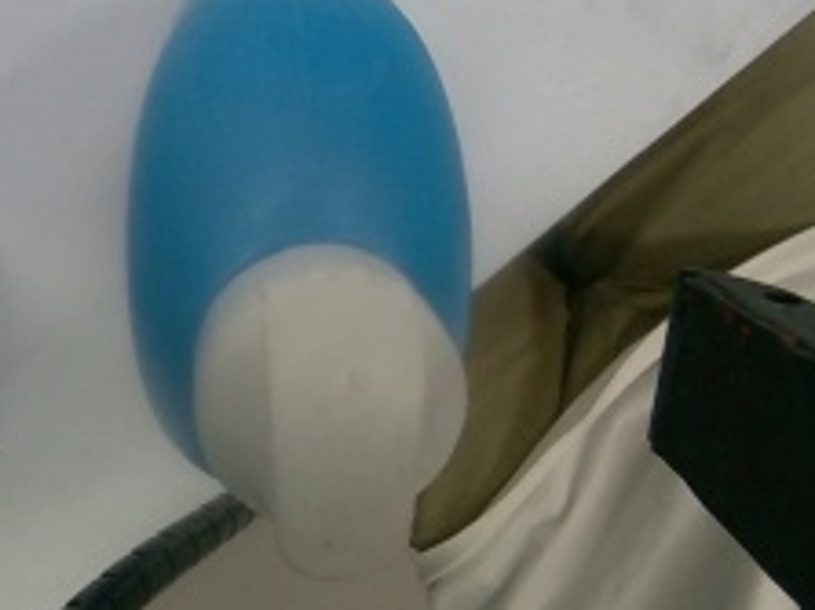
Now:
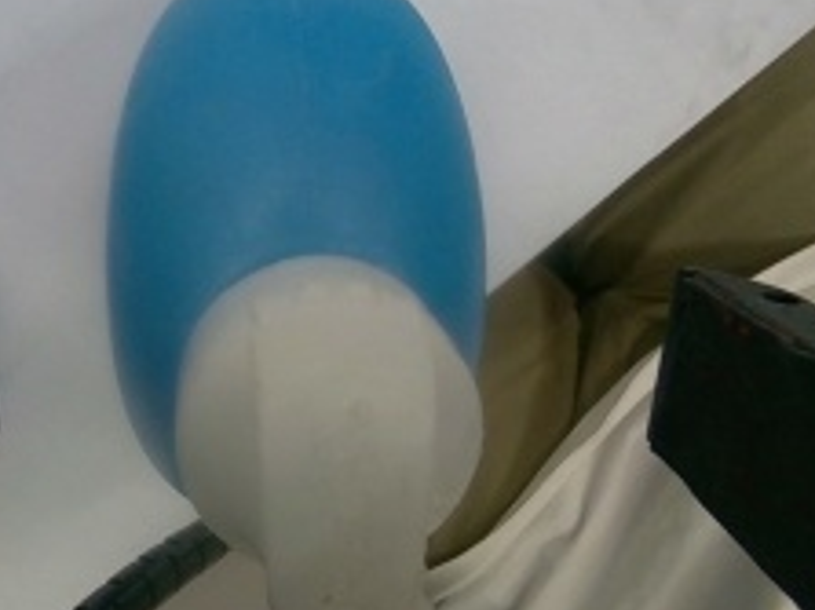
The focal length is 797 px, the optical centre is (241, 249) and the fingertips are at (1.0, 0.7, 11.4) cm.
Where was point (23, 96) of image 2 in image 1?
[34, 95]
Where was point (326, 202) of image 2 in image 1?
[327, 195]
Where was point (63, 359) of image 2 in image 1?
[80, 342]
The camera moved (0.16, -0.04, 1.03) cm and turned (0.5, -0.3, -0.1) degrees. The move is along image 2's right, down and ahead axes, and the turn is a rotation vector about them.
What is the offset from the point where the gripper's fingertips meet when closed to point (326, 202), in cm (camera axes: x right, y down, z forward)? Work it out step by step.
In image 1: (327, 195)
Lens distortion: small
Corrected for the turn = (327, 195) rotated by (-0.5, 0.3, 0.1) degrees = (331, 202)
Parallax in x = 331 - 326 = 5 px, too small to triangulate
Estimated depth ≈ 12.2 cm
Right of the camera = (x - centre x) × depth / focal length = (326 - 241) × 12.2 / 797 = 1.3 cm
Down from the camera = (y - centre y) × depth / focal length = (202 - 249) × 12.2 / 797 = -0.7 cm
From the fingertips = (right, down, depth) - fingertips = (1.3, -0.7, 12.2) - (1.0, 0.7, 11.4) = (0.3, -1.4, 0.8) cm
Would the fingertips close on that exact spot? maybe
